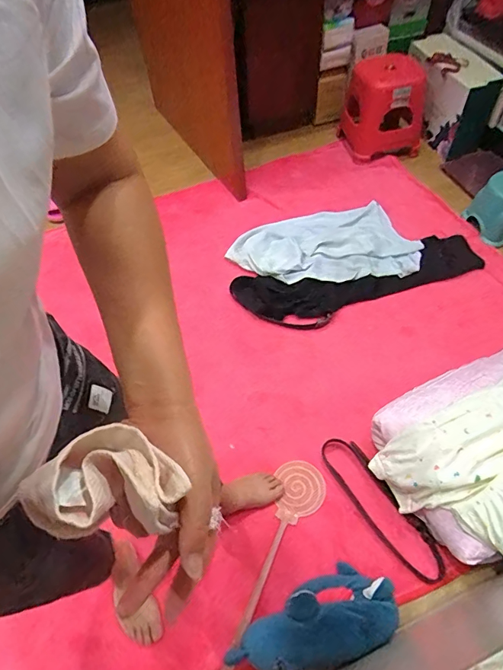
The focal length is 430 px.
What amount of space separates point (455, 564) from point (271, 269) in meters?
1.061

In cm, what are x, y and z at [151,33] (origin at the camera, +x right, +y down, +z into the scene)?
(-34.9, -105.1, 150.1)

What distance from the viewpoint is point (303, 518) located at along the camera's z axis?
1.135 meters

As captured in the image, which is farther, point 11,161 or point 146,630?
point 146,630

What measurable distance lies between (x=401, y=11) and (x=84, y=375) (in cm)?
242.8

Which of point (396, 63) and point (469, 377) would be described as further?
point (396, 63)

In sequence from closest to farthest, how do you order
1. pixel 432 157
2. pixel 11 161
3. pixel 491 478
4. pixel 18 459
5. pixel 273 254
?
pixel 11 161 < pixel 18 459 < pixel 491 478 < pixel 273 254 < pixel 432 157

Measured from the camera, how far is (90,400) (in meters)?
0.527

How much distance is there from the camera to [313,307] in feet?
4.946

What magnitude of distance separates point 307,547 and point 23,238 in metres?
1.074

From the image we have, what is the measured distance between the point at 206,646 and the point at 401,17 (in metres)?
2.623

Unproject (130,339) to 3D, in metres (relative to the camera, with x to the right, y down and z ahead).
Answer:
(-0.099, 0.003, 0.354)

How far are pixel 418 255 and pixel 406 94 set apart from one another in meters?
0.670

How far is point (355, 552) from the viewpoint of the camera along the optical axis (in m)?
1.079

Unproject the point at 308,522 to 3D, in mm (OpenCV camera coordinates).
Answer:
(148, 491, 1126)

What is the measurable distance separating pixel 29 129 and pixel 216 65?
4.764ft

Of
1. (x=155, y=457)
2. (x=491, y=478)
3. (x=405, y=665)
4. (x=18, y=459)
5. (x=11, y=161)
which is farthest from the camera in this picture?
(x=491, y=478)

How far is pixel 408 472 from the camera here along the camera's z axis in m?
1.028

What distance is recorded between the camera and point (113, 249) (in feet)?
1.159

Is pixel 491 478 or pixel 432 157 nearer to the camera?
pixel 491 478

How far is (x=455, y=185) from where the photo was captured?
1936mm

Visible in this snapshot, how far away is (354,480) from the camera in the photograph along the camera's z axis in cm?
118.3

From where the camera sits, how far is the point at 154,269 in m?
0.359
